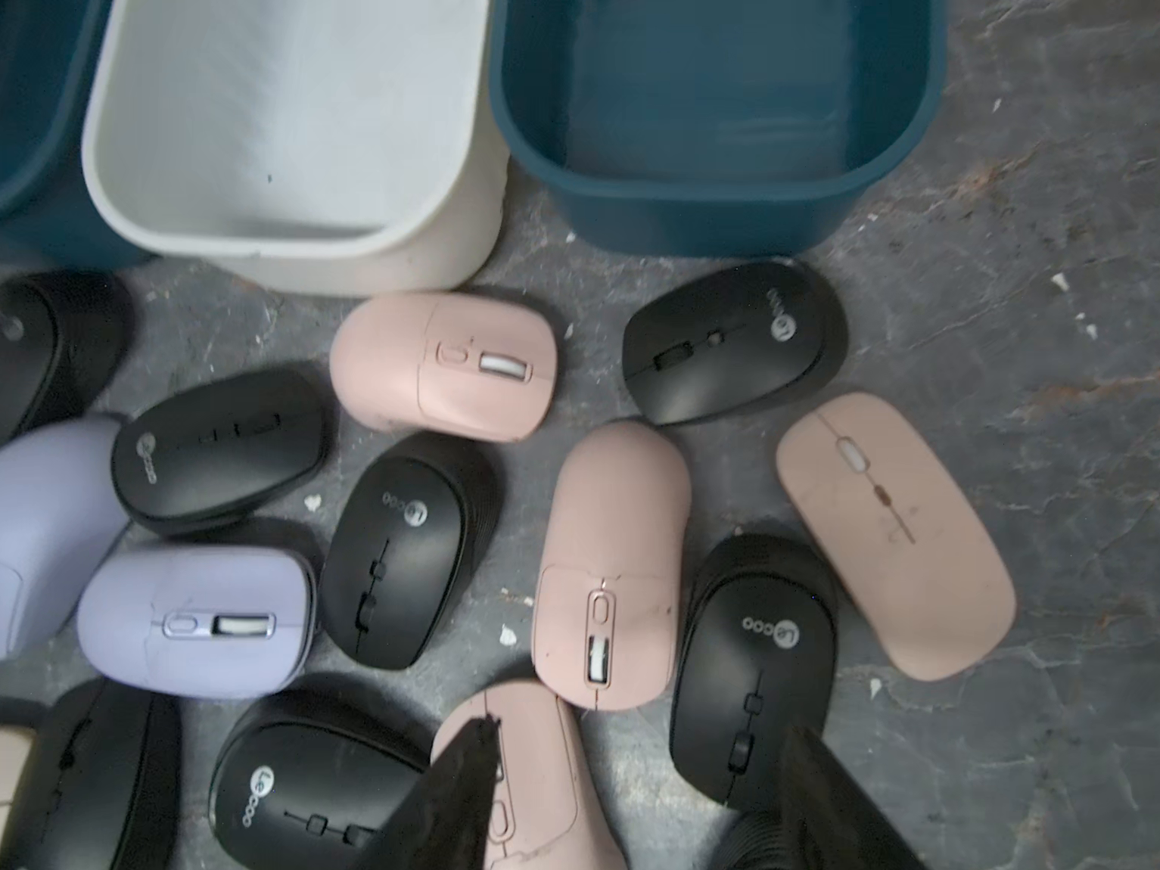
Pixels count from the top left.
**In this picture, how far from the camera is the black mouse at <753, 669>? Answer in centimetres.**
18.9

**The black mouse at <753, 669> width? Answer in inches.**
2.3

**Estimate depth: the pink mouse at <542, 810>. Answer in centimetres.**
18.7

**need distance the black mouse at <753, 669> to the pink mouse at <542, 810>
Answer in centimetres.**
9.1

